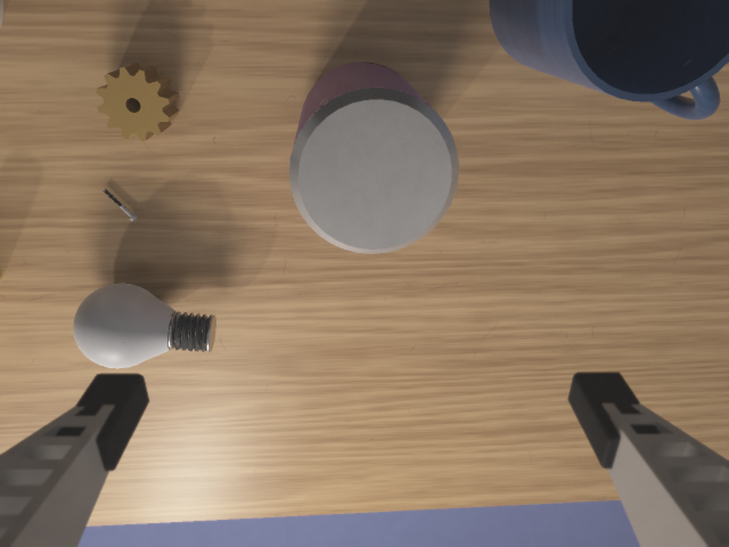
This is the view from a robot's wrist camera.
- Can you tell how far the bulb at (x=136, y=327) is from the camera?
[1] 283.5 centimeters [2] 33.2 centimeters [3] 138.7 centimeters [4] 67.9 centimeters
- [2] 33.2 centimeters
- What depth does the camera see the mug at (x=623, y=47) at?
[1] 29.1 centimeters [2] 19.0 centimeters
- [1] 29.1 centimeters
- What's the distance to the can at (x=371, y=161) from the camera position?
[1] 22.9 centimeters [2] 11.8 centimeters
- [1] 22.9 centimeters
